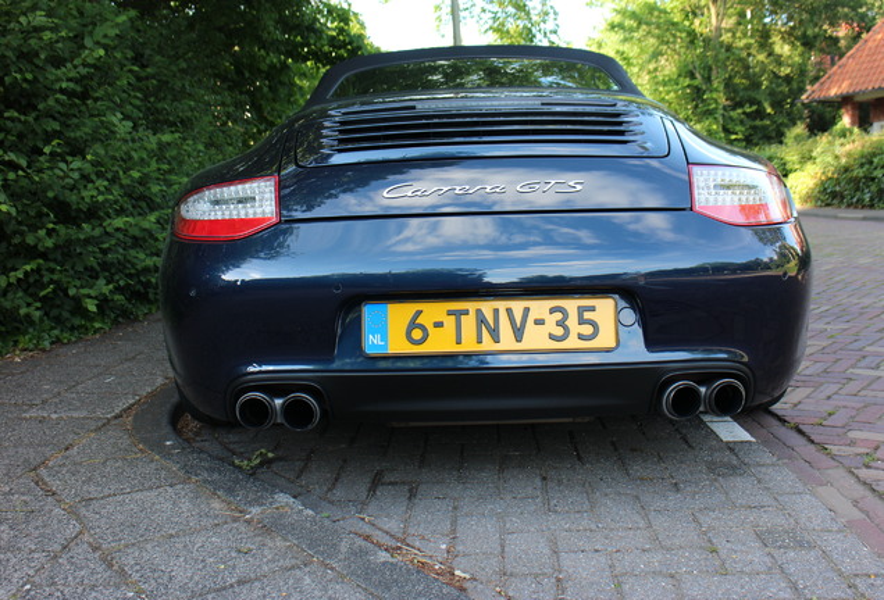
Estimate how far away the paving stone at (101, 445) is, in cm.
285.0
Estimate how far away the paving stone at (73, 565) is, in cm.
197.0
